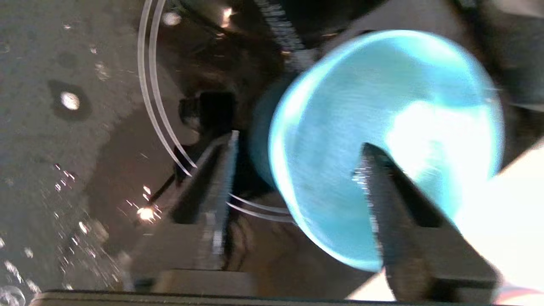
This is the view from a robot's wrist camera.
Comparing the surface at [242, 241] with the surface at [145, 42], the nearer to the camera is the surface at [145, 42].
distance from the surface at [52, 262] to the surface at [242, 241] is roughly 4.4 inches
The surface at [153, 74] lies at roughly 6.6 inches from the camera.
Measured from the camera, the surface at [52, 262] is 6.2 inches away.
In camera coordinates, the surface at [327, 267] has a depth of 8.2 inches.
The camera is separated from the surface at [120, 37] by 6.4 inches.
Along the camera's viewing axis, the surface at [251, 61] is 7.2 inches out.
